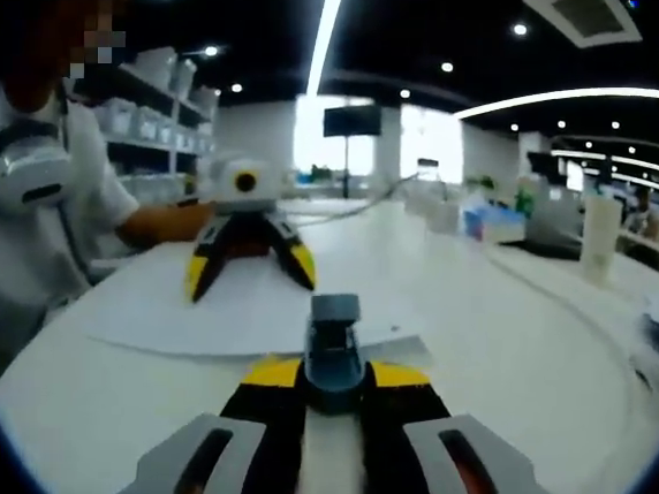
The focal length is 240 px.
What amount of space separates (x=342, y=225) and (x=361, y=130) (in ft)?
6.302

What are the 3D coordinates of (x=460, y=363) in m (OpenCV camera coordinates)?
(0.080, 0.071, 0.122)

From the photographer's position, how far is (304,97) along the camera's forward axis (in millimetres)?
4087

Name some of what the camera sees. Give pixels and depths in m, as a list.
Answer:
- worktop [490,317]: 0.168 m
- punch [333,351]: 0.108 m
- paper [236,317]: 0.175 m

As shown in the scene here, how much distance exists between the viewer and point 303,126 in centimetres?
421.4

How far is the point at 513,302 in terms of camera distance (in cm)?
18.6

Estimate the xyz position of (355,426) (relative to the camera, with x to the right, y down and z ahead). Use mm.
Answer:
(12, 80, 87)

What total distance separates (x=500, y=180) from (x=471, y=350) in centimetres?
597.1

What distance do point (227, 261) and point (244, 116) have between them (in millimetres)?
4825

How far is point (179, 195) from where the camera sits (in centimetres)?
217.8

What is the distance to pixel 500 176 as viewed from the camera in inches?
175.04

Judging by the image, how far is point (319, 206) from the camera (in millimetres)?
824

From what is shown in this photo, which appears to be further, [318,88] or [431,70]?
[318,88]

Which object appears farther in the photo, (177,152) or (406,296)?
(177,152)

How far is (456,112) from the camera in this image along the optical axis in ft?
13.631

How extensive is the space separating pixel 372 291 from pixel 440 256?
162 millimetres

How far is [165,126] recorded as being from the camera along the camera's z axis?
168.2 cm

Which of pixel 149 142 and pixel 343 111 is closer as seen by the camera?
pixel 149 142
